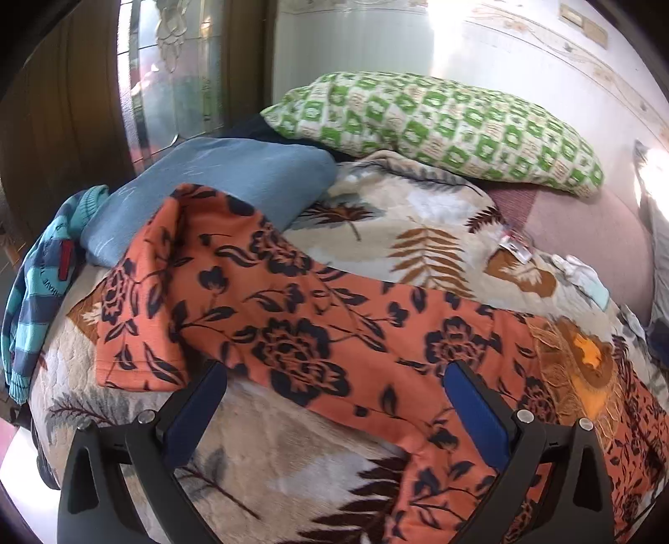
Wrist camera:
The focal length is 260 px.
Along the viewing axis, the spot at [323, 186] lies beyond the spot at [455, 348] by 14 centimetres.
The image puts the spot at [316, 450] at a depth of 15 centimetres.
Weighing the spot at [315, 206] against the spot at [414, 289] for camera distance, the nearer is the spot at [414, 289].
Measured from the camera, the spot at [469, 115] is 32 centimetres away.
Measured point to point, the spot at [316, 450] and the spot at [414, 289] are 18 centimetres apart.
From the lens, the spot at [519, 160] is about 31 centimetres away.
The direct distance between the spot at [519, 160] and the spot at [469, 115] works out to 11 centimetres.
